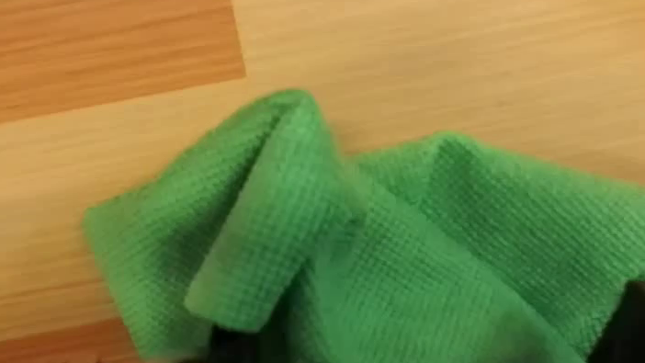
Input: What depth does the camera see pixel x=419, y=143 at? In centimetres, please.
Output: 17.9 cm from the camera.
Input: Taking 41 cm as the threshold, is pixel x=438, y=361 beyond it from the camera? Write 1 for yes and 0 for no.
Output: 0
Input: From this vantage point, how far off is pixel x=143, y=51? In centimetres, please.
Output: 18.3 cm or so.
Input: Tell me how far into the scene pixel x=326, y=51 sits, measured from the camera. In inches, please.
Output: I'd estimate 7.2 in.
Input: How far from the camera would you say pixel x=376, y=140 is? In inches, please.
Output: It's roughly 7.4 in from the lens.
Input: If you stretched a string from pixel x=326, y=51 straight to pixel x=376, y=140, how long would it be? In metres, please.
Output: roughly 0.028 m
